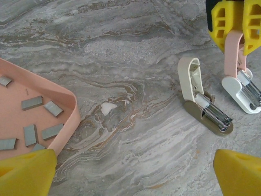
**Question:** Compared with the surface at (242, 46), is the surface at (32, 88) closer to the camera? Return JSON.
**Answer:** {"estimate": false}

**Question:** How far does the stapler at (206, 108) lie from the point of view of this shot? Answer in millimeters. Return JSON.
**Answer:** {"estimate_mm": 200}

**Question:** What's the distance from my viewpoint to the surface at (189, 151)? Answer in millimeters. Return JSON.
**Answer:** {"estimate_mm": 193}

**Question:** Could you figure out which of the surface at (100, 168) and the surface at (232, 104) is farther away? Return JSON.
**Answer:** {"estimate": "surface at (232, 104)"}

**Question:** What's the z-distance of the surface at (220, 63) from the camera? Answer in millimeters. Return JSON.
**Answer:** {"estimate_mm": 264}

